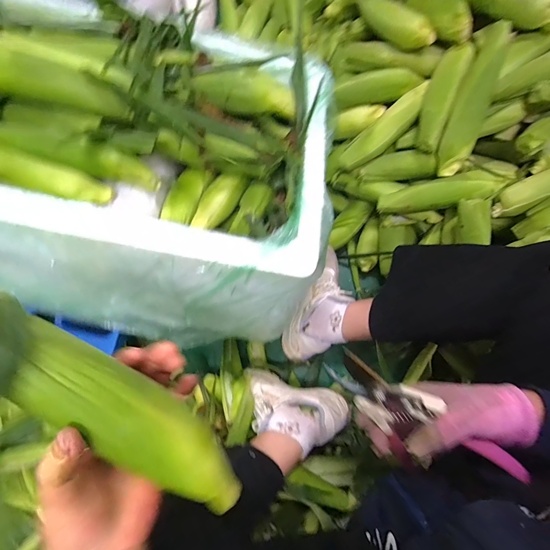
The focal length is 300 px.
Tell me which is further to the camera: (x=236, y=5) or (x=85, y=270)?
(x=236, y=5)

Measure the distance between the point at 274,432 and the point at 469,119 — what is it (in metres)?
0.649

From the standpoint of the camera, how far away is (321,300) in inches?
24.48

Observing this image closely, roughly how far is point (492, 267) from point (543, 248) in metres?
0.086

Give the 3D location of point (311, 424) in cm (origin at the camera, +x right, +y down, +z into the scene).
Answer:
(6.7, 27.3, 55.5)

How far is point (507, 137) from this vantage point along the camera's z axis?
0.625 meters

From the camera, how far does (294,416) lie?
1.825 feet

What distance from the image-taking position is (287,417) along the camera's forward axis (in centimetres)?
55.1

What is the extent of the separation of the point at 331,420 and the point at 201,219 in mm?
433

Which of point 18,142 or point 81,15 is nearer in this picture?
point 18,142

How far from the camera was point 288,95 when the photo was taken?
1.651 ft

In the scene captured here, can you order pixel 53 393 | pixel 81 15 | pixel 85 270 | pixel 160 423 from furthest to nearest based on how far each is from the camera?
pixel 81 15
pixel 85 270
pixel 160 423
pixel 53 393

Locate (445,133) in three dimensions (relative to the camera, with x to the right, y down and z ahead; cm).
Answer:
(32.8, -27.2, 58.5)

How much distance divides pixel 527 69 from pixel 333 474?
2.664 feet

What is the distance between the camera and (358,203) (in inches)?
27.45

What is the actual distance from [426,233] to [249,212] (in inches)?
16.59

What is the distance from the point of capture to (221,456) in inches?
10.60

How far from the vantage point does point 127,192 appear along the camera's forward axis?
46.3 cm

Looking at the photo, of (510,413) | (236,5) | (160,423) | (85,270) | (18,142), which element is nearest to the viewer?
(160,423)

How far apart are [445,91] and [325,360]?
585 millimetres

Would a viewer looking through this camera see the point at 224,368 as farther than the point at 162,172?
Yes

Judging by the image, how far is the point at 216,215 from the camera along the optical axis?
514mm

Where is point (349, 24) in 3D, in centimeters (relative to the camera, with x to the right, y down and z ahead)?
(16.9, -56.6, 68.8)
